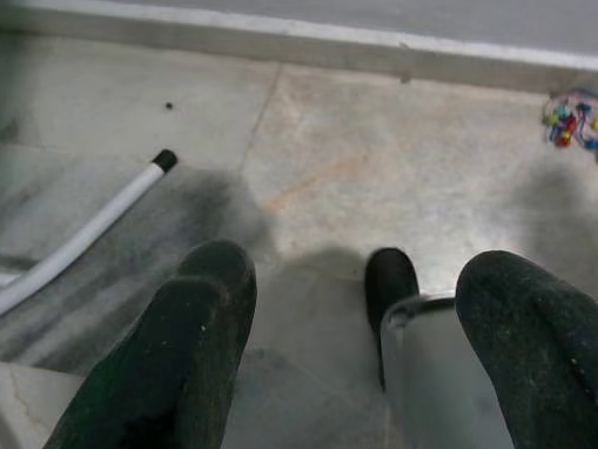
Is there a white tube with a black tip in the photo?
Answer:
Yes, a white tube with a black end lies on the left side.
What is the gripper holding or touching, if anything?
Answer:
It doesn't appear to be gripping anything, though a clear or greyish object is right beside the right finger.
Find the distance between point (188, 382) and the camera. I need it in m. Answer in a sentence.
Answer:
From the look of it, point (188, 382) is 0.061m from the camera.
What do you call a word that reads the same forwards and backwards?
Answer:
A palindrome
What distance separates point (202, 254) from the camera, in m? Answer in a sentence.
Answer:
From where the picture was taken, point (202, 254) is about 0.092m away.
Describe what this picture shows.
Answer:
Dark gripper fingers reach in from the bottom over a pale marble-like floor, with a white black-tipped tube on the left, a clear or greyish object and a dark rounded item near the fingers, and a small bundle of colourful bits at the upper right.
